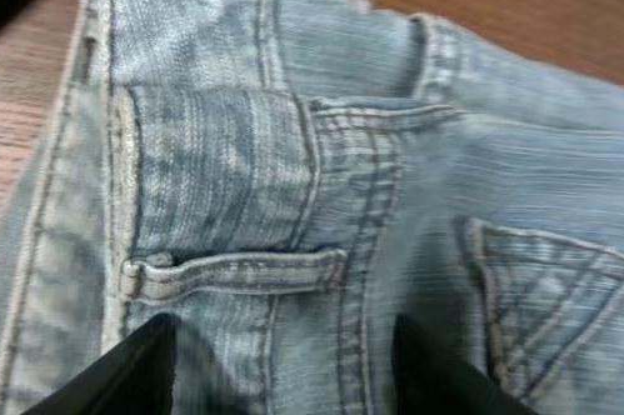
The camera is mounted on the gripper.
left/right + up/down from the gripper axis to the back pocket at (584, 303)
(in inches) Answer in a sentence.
Move the gripper 4.4 inches right and 1.2 inches down.
